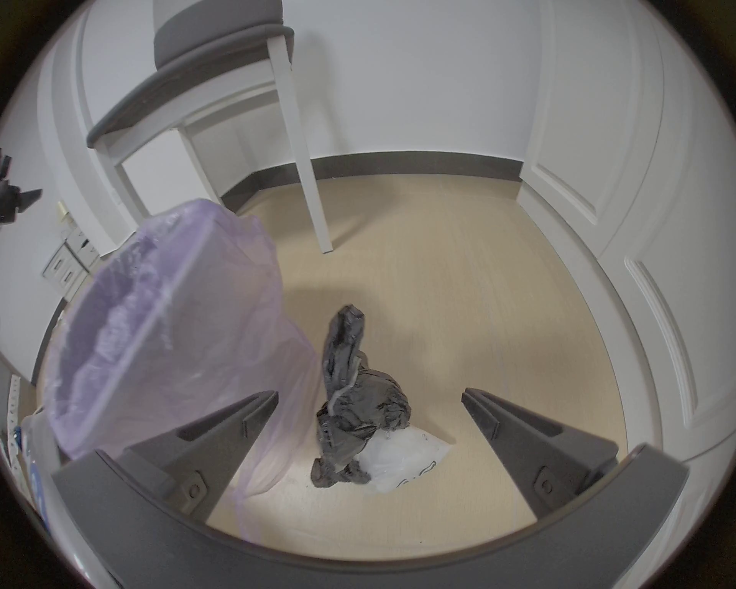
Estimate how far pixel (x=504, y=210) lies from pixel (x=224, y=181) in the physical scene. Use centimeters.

Approximately 97.7 centimeters.

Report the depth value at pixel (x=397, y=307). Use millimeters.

The camera is 333 millimeters from pixel (x=397, y=307).

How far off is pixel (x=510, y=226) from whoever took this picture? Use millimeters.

The camera is 455 millimeters from pixel (x=510, y=226).

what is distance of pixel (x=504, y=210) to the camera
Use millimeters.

Pixel (x=504, y=210) sits about 506 millimeters away.

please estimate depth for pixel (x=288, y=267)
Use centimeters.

Around 42.4 centimeters.

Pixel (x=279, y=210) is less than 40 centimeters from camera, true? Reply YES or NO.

NO

